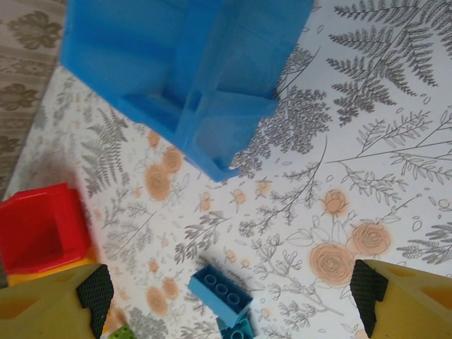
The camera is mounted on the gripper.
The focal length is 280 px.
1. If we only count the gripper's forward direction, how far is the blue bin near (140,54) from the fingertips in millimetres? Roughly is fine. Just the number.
221
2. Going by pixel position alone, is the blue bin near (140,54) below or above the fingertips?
above
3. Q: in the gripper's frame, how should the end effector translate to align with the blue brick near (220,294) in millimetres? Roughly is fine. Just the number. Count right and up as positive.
[-8, -166]
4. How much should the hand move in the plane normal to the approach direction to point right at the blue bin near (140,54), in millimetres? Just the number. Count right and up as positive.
[-85, 60]
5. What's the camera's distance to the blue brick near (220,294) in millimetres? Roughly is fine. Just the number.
284
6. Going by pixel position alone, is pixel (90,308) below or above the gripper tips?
below
